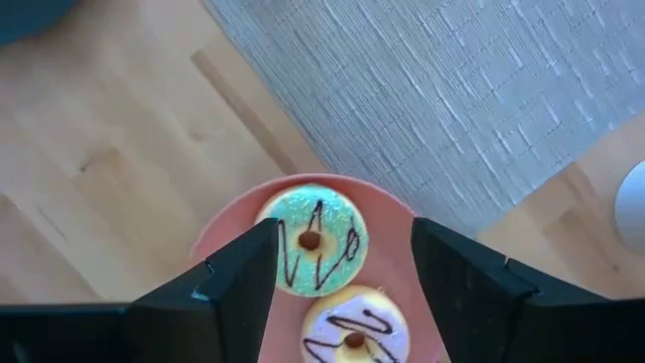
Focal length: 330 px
Question: Where is the green donut at <311, 241> left-right relative to the gripper fingers, and how far? [centimetres] Answer in a sentence.
Answer: The TCP must translate sideways to align with the green donut at <311, 241>, by 1.8 centimetres left.

Question: Give me the depth of the green donut at <311, 241>. [centimetres] Answer in a sentence.
Answer: The camera's distance to the green donut at <311, 241> comes out to 22.6 centimetres.

Question: how much up/down does the arm need to go, in the gripper's own frame, to face the green donut at <311, 241> straight on
[centimetres] Answer in a sentence.
Answer: Relative to where the jaws point in the wrist view, the green donut at <311, 241> is 6.2 centimetres down.

